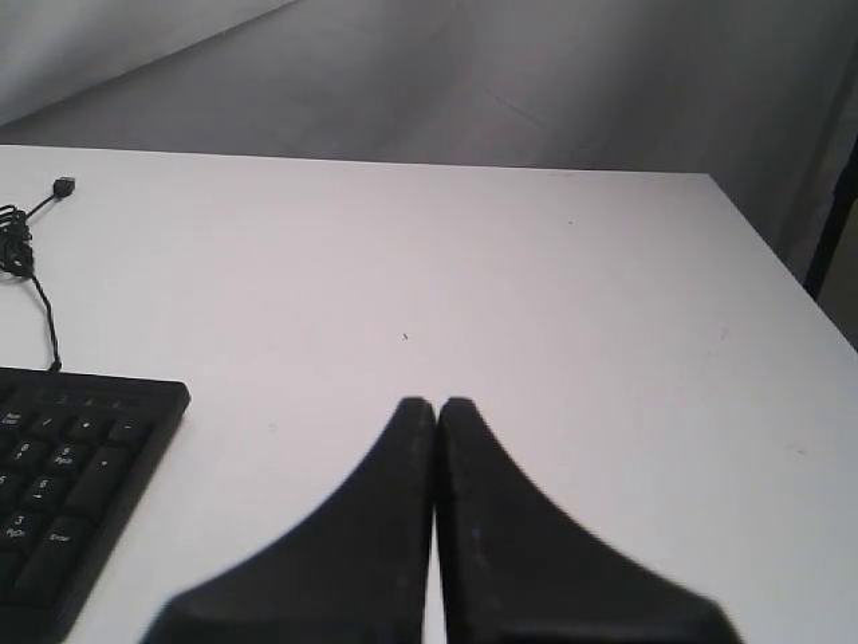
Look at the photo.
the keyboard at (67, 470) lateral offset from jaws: Left 163 millimeters.
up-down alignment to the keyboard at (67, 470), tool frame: Down 106 millimeters.
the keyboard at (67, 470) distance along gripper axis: 157 millimeters.
